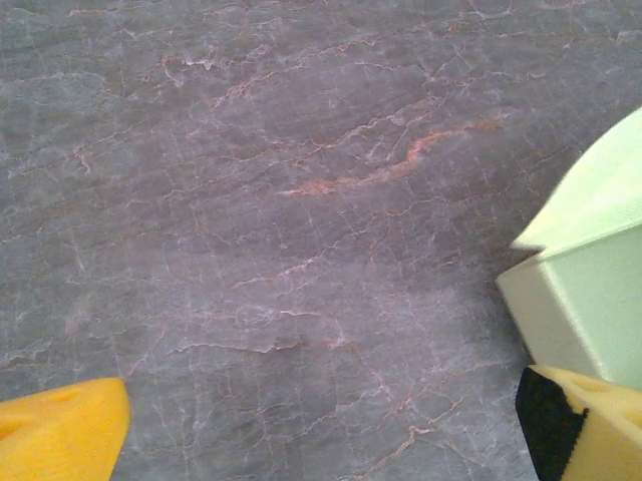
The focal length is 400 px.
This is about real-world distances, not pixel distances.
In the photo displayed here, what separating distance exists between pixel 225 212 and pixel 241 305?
2.41 inches

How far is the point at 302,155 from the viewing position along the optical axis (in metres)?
0.27

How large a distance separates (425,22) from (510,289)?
221 millimetres

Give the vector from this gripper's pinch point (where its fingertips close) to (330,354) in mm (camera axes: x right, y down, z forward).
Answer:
(8, 33, 144)

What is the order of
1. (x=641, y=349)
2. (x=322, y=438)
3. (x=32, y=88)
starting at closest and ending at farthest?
(x=322, y=438) < (x=641, y=349) < (x=32, y=88)

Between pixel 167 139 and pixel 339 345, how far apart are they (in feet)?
0.59

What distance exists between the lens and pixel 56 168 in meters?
0.26

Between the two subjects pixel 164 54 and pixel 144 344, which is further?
pixel 164 54

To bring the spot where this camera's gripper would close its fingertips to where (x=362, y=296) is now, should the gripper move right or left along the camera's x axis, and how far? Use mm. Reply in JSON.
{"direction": "right", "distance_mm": 28}

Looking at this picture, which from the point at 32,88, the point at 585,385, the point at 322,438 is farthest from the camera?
the point at 32,88

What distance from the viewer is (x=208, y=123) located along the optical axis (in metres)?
0.27

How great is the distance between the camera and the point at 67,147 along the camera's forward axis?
262mm

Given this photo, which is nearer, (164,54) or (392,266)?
(392,266)

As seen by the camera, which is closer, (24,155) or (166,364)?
(166,364)

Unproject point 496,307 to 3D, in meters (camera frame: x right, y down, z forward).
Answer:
(0.116, 0.042, 0.253)

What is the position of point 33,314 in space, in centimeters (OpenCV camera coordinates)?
(-16.7, 4.3, 23.2)

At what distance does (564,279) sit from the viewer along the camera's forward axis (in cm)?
25.4

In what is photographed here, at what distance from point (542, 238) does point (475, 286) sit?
3.20 inches

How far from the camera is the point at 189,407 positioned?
0.735 ft

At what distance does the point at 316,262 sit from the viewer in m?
0.25

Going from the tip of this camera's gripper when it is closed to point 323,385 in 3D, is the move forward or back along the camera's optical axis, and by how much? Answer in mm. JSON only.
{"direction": "forward", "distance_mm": 139}

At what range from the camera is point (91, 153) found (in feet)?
0.86

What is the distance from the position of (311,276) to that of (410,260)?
0.216 feet

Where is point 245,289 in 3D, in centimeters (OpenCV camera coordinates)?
(-4.4, 3.0, 24.5)

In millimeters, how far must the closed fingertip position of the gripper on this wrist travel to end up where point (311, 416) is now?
150

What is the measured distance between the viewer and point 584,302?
251 millimetres

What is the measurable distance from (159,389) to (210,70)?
0.718 ft
